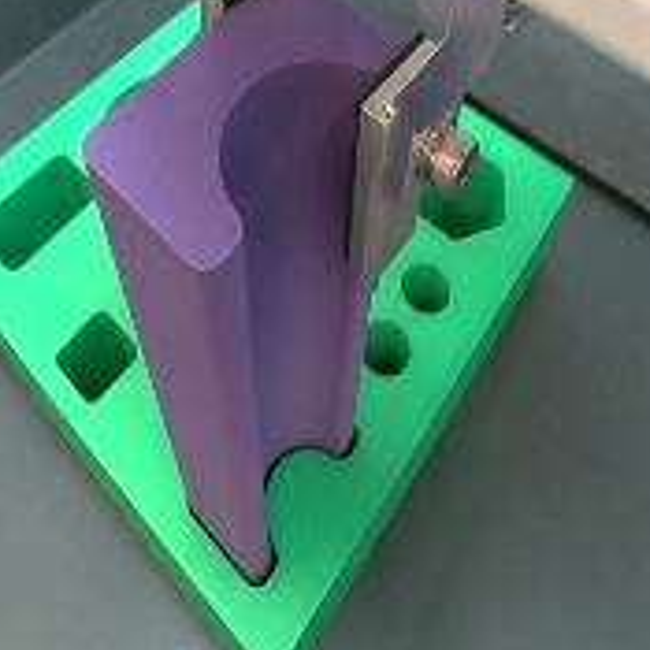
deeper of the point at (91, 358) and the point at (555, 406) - the point at (555, 406)
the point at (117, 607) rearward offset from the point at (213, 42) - 5.0 inches
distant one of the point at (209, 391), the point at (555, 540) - the point at (555, 540)
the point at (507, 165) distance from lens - 11.8 inches
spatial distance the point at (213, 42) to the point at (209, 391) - 2.2 inches
